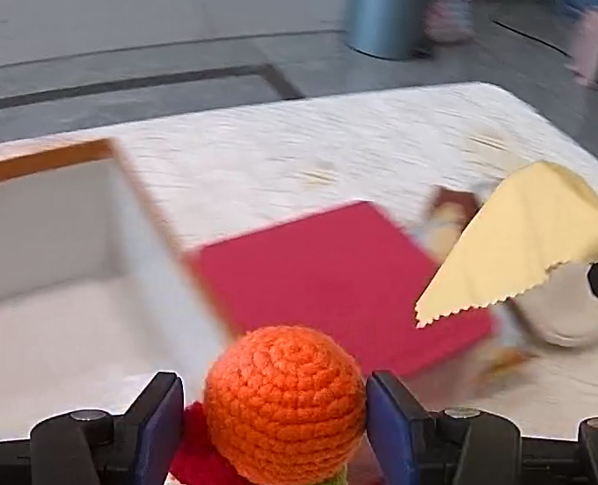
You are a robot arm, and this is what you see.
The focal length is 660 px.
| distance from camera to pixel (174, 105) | 1.56 m |
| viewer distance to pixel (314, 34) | 1.99 m |
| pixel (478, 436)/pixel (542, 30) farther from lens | pixel (542, 30) |
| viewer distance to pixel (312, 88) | 1.71 m |
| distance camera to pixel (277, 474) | 0.14 m |
